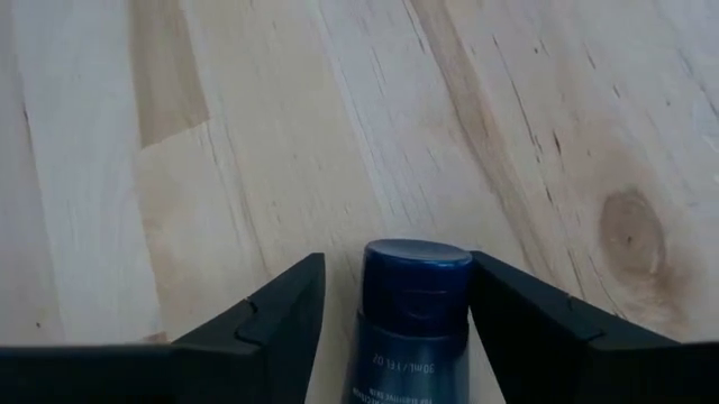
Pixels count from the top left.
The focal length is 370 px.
Input: Tell me how far into the scene the dark blue tube at [410, 309] sits, measured from the camera. (Unit: m)
Output: 0.08 m
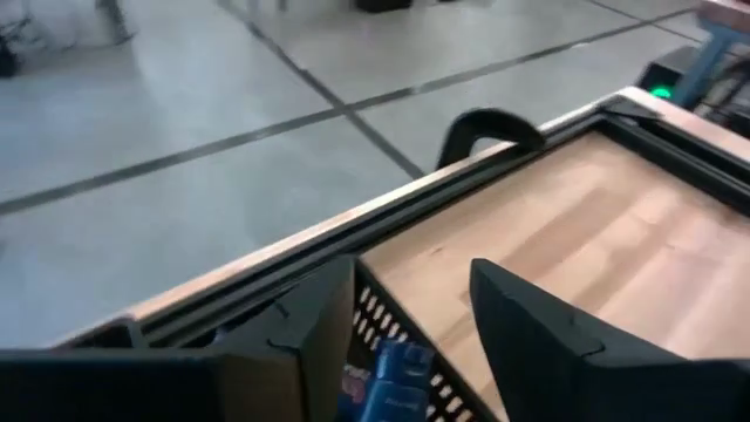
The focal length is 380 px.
Input: Tell me how far into the scene the sachets sits, measured from the camera. (Unit: m)
Output: 0.17 m
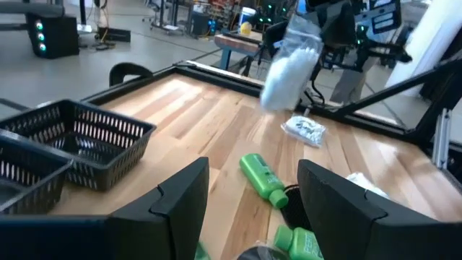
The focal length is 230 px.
Input: Tell me how far into the scene the green bottle at [261, 178] sits, measured from the camera. (Unit: m)
Output: 0.34 m
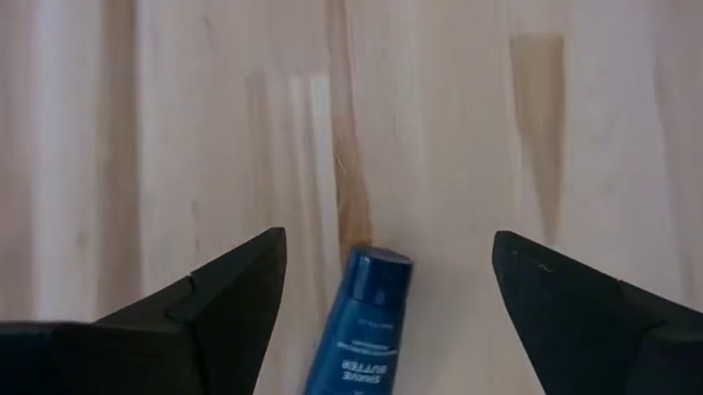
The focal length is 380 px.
Input: Tell me how far into the scene the small blue tube sits, measured from the camera. (Unit: m)
Output: 0.16 m
